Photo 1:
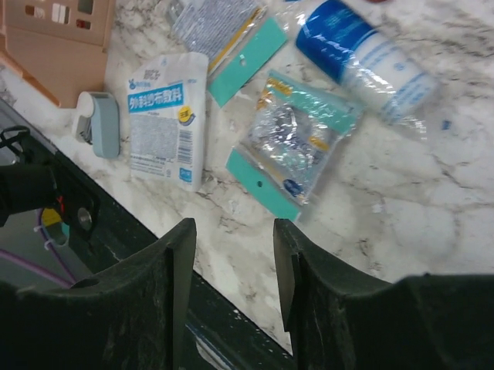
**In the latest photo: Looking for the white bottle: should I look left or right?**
right

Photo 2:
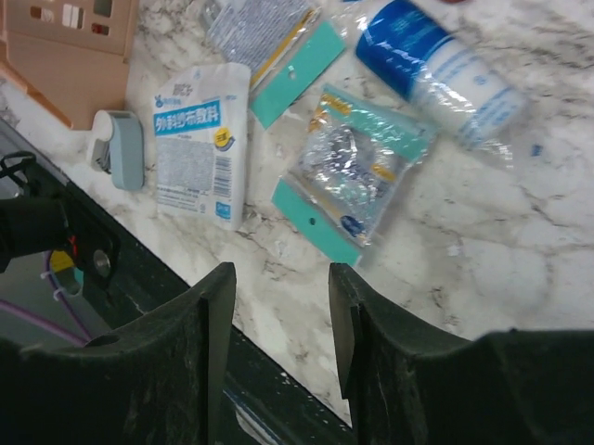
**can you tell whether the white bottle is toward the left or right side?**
right

